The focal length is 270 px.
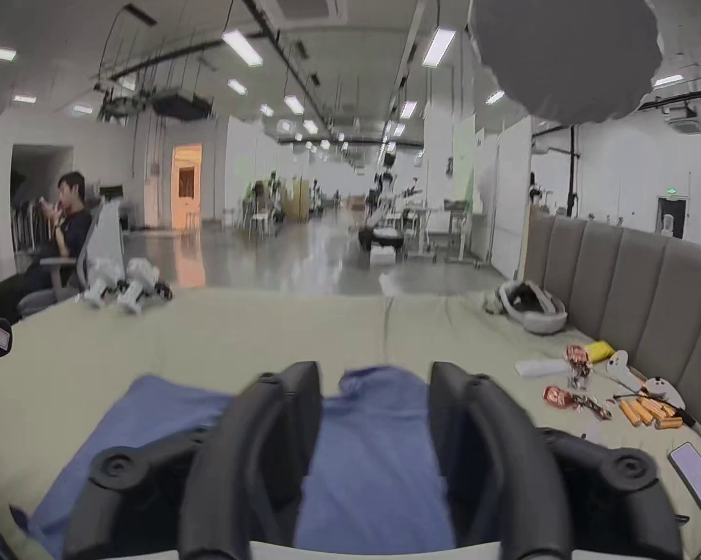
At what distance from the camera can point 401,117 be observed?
642.5cm

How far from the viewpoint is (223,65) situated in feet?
16.751

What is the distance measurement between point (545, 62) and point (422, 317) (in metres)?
1.126

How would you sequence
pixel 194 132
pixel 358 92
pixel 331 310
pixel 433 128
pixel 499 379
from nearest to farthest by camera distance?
pixel 499 379 → pixel 331 310 → pixel 433 128 → pixel 194 132 → pixel 358 92

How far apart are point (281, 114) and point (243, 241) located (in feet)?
14.376

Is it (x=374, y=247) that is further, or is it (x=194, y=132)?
(x=194, y=132)

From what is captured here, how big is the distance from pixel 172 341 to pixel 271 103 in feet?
26.669

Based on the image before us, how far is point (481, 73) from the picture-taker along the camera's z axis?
4833 mm

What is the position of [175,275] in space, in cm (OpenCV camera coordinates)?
(-223.9, -0.6, 307.6)

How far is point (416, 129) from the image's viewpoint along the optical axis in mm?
6704

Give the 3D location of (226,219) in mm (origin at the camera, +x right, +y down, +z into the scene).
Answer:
(-3179, -1469, 6446)

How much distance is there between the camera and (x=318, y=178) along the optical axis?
7.000 m

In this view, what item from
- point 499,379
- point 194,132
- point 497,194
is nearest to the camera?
point 499,379

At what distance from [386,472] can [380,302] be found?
2.299 feet

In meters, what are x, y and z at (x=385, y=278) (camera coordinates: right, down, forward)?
(0.393, -0.011, 3.040)

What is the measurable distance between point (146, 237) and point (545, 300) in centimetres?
716.5

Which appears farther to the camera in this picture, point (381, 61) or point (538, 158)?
point (538, 158)

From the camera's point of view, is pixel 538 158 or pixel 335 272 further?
pixel 538 158

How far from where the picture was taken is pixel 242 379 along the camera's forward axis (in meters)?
0.550

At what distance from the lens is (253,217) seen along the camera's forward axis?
18.101ft

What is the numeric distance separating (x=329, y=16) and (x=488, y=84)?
15.934ft

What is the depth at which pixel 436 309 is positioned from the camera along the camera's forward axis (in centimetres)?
93.6

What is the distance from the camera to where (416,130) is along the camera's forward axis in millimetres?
6713
